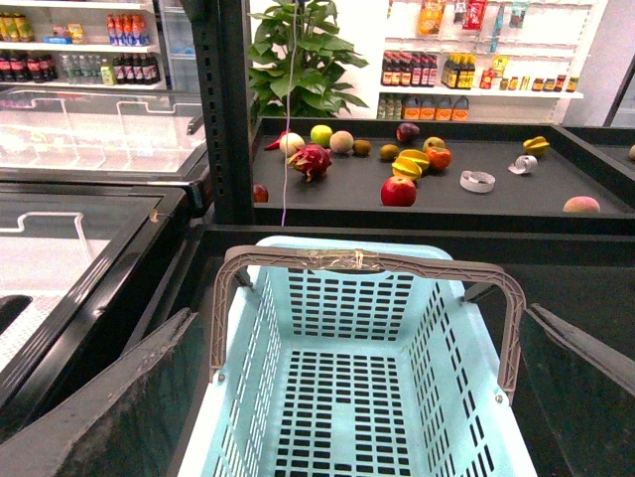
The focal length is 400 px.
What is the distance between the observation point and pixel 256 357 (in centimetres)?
50.4

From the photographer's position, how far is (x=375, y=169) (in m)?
1.378

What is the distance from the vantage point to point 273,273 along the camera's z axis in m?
0.615

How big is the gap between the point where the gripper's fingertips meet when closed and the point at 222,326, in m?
0.292

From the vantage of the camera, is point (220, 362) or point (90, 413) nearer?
point (90, 413)

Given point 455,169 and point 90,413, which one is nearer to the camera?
point 90,413

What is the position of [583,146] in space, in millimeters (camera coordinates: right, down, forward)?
(987, -360, 1452)

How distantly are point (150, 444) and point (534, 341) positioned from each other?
8.8 centimetres

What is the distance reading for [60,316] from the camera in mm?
533

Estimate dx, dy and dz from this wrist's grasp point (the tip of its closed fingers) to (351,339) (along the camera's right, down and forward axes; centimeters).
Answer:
(5.0, 14.1, 57.2)

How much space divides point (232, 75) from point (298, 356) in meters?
0.523

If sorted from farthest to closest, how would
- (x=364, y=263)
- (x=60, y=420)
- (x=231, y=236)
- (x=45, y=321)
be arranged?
(x=231, y=236)
(x=45, y=321)
(x=364, y=263)
(x=60, y=420)

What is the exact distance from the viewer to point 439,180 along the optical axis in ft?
4.331

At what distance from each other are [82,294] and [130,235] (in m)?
0.160

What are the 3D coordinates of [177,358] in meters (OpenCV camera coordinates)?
(-0.031, 0.025, 0.087)

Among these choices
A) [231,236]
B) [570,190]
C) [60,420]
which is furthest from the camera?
[570,190]

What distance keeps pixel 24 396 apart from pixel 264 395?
272 millimetres

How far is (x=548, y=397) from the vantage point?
3.50 inches

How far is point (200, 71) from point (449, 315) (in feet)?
1.970

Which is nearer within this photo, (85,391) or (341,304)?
(85,391)

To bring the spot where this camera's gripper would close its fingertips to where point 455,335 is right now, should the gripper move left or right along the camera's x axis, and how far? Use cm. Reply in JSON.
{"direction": "right", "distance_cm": 16.1}

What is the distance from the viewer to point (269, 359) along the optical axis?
576 millimetres

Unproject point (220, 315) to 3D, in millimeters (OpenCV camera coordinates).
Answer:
(-90, 67, 371)

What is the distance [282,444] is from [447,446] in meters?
0.213

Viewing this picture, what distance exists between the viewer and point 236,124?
2.581 ft

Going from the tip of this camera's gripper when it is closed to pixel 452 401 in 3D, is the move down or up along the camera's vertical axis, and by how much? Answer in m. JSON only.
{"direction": "down", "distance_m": 0.163}

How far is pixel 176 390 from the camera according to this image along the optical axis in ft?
0.295
